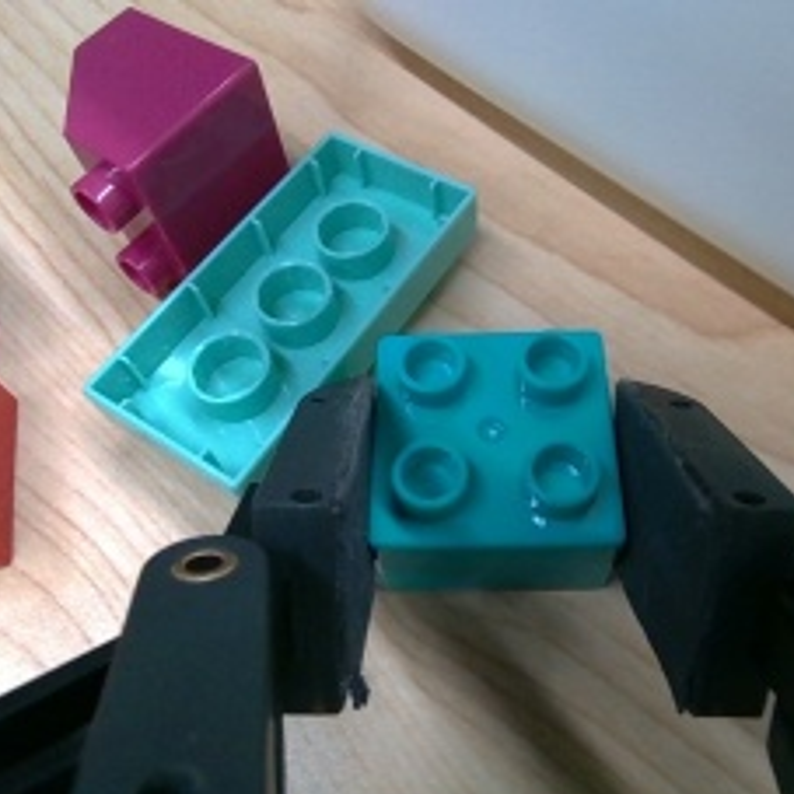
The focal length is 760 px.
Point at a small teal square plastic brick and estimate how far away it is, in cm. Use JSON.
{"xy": [498, 505], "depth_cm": 8.4}
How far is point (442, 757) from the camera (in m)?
0.10
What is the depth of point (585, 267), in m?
0.14
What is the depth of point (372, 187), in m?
0.14
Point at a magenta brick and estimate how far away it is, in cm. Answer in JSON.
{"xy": [169, 124], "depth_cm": 11.6}
